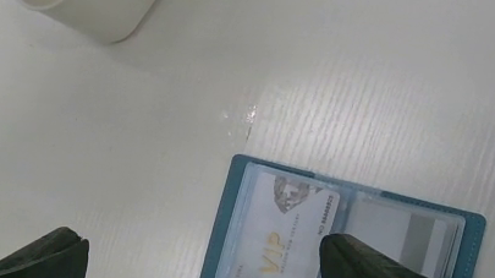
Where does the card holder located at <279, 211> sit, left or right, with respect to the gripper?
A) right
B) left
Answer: A) right
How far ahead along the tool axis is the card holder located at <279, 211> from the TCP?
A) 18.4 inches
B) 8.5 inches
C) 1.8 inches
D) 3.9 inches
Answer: D) 3.9 inches
